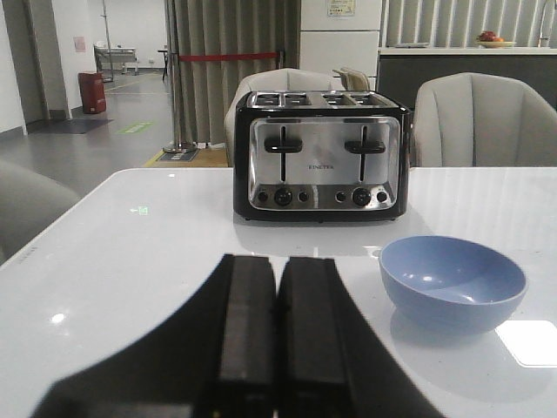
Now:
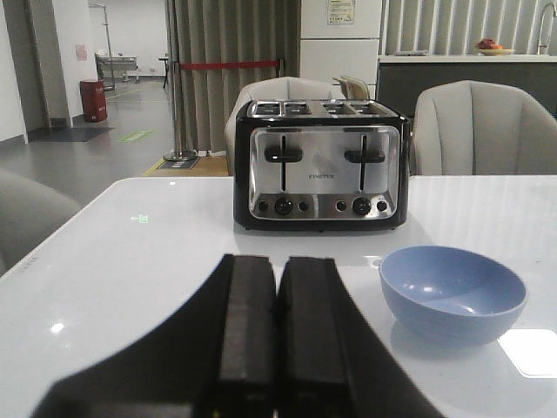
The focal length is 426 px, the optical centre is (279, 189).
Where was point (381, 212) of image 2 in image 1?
[381, 202]
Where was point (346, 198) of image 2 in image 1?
[346, 189]
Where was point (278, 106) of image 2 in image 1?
[278, 97]
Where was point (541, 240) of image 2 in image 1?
[541, 231]
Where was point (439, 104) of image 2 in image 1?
[439, 95]
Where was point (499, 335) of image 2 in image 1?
[498, 324]
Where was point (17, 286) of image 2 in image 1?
[17, 275]
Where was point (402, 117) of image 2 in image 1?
[403, 108]
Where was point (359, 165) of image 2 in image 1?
[358, 155]
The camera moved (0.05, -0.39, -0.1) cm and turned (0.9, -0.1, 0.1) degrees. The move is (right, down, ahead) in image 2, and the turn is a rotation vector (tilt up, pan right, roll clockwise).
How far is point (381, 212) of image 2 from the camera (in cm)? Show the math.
In image 1: (381, 202)
Lens distortion: small
Without the rotation = (381, 202) rotated by (-0.9, 0.1, -0.1) degrees = (382, 209)
Parallax in y = 209 - 212 = -3 px, too small to triangulate
Depth by eye ~ 63.4 cm
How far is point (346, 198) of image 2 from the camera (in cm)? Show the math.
In image 1: (346, 189)
Lens distortion: small
Without the rotation = (346, 189) rotated by (-0.9, 0.1, -0.1) degrees = (347, 196)
Parallax in y = 196 - 198 = -2 px, too small to triangulate
Depth by eye ~ 63.3 cm
